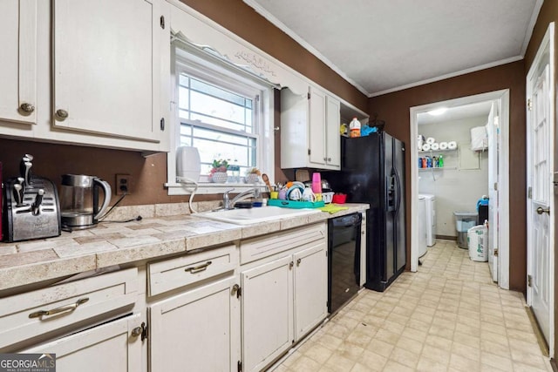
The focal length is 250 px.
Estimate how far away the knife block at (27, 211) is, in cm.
93.6
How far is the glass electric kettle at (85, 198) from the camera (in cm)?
119.3
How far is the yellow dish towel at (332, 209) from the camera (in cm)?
205.7
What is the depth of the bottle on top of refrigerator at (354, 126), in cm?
297.9
